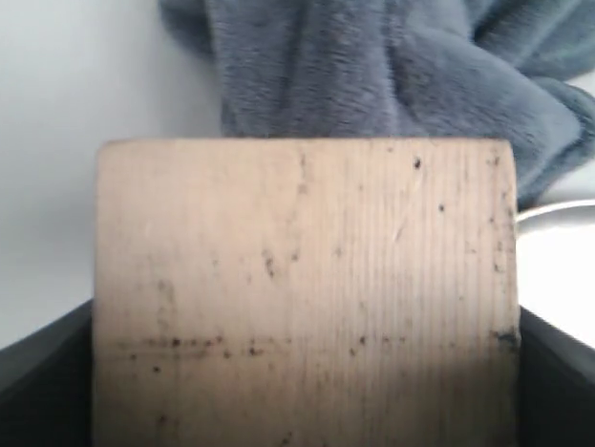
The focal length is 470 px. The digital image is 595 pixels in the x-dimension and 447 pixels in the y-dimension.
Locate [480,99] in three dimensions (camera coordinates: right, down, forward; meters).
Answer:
(0.073, -0.050, 0.188)

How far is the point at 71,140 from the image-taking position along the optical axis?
284 mm

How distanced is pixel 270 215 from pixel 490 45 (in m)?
0.182

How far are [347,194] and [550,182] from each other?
20.6 centimetres

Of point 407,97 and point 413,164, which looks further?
point 407,97

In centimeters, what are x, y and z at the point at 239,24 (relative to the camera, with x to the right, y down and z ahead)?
(-2.7, -9.2, 21.6)

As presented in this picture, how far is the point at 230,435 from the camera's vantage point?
0.088 m

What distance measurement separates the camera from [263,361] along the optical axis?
0.088 m

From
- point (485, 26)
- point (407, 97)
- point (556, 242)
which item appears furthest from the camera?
point (556, 242)

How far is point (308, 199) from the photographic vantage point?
0.291 ft

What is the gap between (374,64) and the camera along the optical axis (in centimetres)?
17.1

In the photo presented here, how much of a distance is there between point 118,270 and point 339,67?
121 millimetres

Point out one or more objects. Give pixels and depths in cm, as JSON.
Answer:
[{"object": "wooden cube", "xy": [307, 283], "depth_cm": 8.9}]

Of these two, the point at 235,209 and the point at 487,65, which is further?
the point at 487,65

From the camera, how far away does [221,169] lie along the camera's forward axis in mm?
88

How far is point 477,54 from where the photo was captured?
18.2cm

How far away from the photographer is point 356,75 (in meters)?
0.174

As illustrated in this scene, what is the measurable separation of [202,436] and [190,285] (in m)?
0.027
